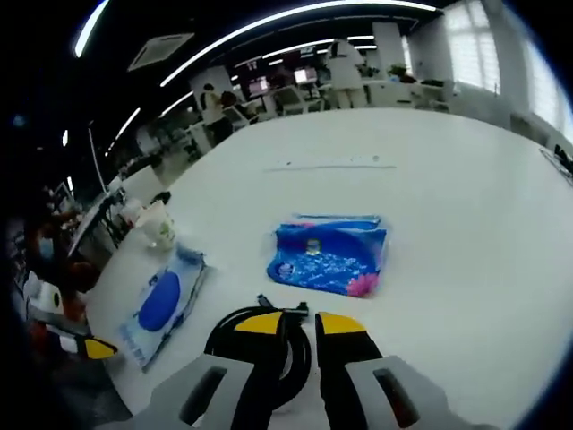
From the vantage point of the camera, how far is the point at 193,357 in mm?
156

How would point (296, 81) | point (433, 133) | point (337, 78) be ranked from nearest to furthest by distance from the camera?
point (433, 133) < point (337, 78) < point (296, 81)

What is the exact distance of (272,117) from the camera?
9.112 ft

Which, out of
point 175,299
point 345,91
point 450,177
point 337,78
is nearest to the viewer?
point 175,299

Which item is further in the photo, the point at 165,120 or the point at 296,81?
the point at 165,120

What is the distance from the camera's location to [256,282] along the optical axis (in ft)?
0.723

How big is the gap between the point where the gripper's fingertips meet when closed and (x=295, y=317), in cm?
4.8

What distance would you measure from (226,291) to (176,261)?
0.121 metres

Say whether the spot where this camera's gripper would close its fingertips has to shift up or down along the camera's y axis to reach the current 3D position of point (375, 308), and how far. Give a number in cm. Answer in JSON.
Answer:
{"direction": "down", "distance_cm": 2.8}

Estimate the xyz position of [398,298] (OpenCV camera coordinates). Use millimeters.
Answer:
(105, 76, 159)

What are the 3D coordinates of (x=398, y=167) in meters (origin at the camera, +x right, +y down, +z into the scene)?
(0.203, -0.108, 0.319)

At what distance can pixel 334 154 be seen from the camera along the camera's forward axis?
418mm

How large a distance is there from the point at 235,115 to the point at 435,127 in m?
2.660

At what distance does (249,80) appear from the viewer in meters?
2.665

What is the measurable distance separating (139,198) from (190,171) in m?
1.349

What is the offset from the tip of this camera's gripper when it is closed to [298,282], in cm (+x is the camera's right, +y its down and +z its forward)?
(-0.7, 1.0, 7.6)

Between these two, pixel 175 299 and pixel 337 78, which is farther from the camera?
pixel 337 78

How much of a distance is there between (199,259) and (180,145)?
4.746 m

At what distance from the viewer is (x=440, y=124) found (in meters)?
0.463

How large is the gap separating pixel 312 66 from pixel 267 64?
2.569 feet

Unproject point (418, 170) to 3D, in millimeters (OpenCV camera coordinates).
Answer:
(240, -102, 300)

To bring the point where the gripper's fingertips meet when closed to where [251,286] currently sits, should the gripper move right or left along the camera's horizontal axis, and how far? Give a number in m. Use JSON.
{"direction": "left", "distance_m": 0.064}

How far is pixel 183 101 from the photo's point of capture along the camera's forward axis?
317.1 centimetres

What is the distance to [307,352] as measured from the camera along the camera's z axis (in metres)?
0.132

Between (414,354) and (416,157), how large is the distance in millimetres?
380

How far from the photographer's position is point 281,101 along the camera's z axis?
238.3cm
